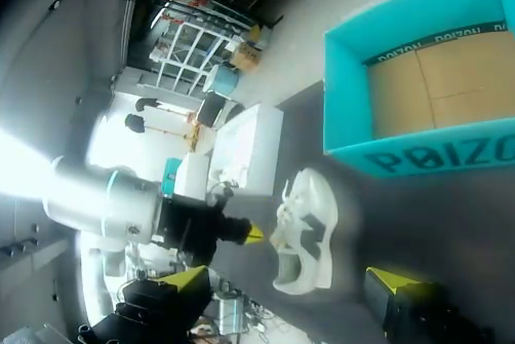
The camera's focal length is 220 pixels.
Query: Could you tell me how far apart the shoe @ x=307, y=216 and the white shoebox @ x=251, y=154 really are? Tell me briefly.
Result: It's about 28.1 cm.
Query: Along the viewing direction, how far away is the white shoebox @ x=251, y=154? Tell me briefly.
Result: Close to 62.8 cm.
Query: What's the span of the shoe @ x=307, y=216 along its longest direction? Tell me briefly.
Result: Roughly 27.9 cm at its longest.
